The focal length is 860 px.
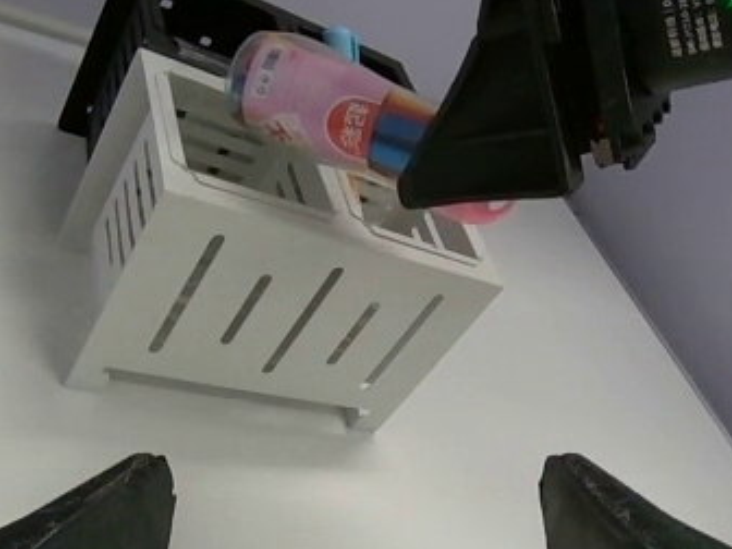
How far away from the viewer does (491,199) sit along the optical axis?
12.87 inches

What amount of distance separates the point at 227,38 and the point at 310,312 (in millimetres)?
204

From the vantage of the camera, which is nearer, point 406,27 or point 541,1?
point 541,1

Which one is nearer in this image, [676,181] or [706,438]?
[706,438]

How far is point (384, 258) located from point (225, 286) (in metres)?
0.07

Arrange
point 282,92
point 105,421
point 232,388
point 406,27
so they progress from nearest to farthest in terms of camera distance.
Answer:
point 282,92
point 105,421
point 232,388
point 406,27

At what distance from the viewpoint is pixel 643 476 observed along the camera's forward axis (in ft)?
2.10

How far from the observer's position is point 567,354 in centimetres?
70.9

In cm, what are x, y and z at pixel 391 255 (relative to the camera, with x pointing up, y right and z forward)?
(0.8, 1.2, 40.8)

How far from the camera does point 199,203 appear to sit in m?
0.36

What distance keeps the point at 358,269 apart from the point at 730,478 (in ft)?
1.56

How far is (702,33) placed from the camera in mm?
284

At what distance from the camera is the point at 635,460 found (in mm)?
648

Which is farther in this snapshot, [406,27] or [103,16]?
[406,27]

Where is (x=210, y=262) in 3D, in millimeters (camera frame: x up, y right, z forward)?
(5, -69, 382)

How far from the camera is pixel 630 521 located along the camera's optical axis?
0.10 m

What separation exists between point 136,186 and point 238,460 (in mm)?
147

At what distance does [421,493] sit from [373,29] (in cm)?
46.0

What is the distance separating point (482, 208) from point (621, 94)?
0.293 ft

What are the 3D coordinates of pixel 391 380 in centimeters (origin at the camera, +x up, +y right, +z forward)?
(-6.0, 1.4, 47.6)

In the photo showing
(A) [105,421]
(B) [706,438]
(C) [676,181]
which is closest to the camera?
(A) [105,421]

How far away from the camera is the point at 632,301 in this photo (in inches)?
34.01

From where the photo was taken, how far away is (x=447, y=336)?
0.46 m
